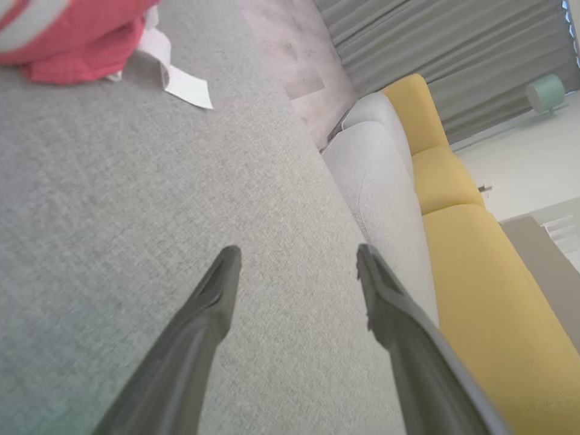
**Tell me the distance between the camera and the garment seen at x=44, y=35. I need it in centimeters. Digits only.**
10

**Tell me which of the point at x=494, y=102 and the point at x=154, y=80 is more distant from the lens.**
point at x=494, y=102

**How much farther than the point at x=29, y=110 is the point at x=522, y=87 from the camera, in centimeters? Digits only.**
282

